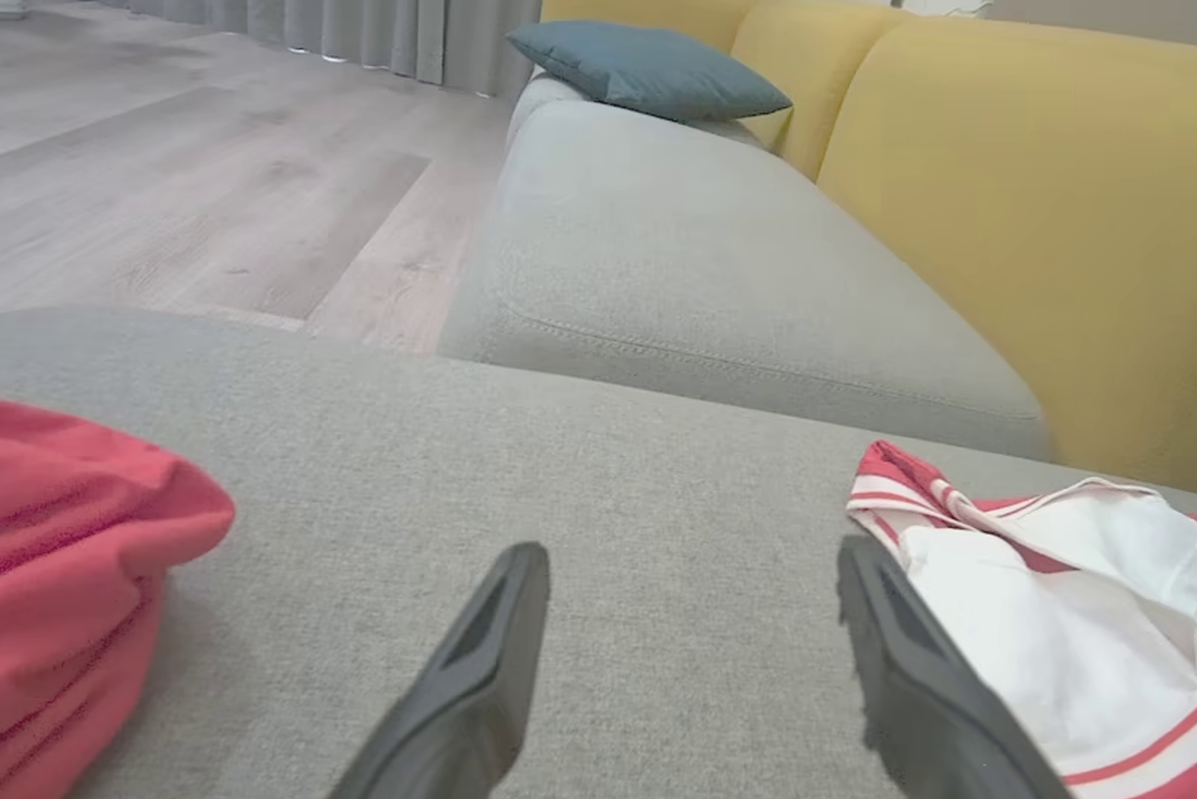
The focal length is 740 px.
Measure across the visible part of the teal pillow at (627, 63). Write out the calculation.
Physical size: about 64.6 cm
Endpoints: (510, 34), (790, 104)
Size in the image = sqrt((790 - 510)^2 + (104 - 34)^2) = 289 px
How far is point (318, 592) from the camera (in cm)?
22.7
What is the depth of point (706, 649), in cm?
24.6
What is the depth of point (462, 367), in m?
0.403
